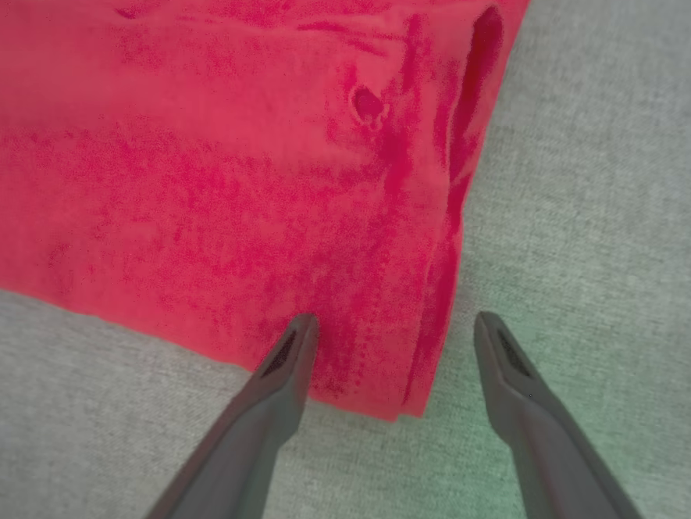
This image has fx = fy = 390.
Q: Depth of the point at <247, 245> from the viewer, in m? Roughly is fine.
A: 0.11 metres.
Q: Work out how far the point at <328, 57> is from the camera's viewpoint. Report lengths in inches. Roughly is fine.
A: 4 inches.
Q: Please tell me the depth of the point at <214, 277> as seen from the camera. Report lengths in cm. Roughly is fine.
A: 11 centimetres.
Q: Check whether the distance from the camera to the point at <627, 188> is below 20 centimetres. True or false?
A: True.
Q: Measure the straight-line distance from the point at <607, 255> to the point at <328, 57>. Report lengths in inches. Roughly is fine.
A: 4 inches.
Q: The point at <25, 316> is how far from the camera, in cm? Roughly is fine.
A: 12 centimetres.
